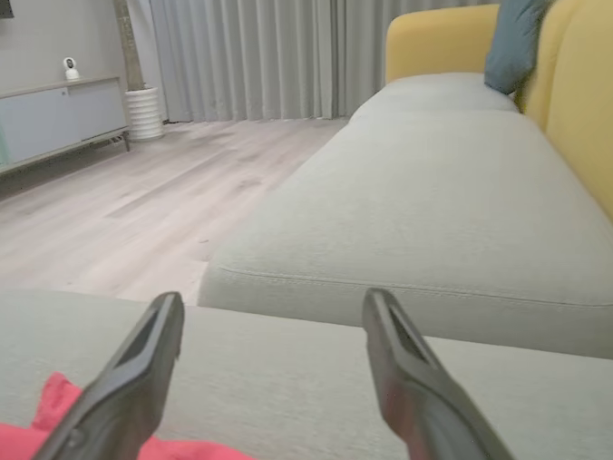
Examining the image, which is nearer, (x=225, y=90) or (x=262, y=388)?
(x=262, y=388)

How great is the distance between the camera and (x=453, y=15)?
2.51m

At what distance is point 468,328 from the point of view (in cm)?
49.7

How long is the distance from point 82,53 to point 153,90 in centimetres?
53.2

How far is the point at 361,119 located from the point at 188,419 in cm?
135.8

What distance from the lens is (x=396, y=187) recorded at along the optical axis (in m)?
0.74

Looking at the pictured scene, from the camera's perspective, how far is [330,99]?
3.66m

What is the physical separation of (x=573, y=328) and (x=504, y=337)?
0.219 feet

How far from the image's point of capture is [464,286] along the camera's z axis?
51.2 cm

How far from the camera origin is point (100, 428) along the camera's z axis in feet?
0.22

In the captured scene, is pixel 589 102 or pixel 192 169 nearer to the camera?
pixel 589 102

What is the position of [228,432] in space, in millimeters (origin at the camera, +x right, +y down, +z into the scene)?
(-49, 127, 268)

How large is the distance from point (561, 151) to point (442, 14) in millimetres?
1750

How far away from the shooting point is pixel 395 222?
0.62 m

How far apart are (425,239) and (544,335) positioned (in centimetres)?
17.1

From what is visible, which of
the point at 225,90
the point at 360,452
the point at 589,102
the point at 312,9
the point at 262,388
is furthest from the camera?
the point at 225,90

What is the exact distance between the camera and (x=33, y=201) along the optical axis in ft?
6.93

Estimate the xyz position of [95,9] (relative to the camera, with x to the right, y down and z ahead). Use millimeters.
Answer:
(-1505, -1574, 3181)

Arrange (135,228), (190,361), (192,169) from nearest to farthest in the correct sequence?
1. (190,361)
2. (135,228)
3. (192,169)

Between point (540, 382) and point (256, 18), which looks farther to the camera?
point (256, 18)

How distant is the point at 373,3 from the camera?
133.53 inches

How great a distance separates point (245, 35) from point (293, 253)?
11.605 ft

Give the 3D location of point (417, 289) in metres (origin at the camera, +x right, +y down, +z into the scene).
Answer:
(0.126, 0.069, 0.520)
